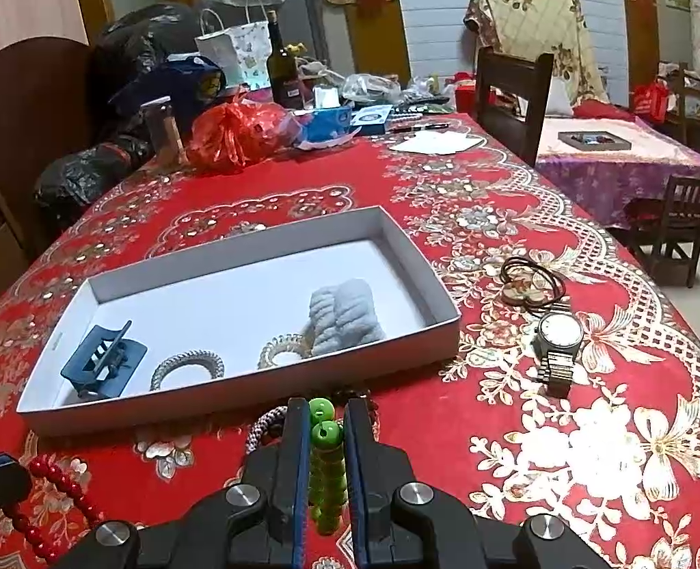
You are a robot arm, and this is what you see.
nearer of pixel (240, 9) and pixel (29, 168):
pixel (29, 168)
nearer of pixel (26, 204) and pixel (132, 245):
pixel (132, 245)
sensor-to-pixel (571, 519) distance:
171 mm
